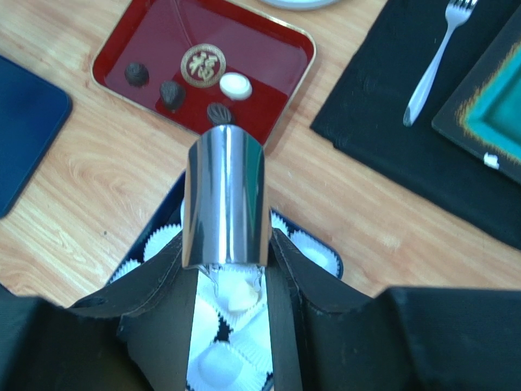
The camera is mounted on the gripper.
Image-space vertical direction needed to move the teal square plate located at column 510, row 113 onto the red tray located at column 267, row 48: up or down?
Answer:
Up.
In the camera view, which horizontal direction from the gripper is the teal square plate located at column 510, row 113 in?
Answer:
Right.
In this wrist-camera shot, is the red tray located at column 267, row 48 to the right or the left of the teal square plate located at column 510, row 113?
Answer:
Left.
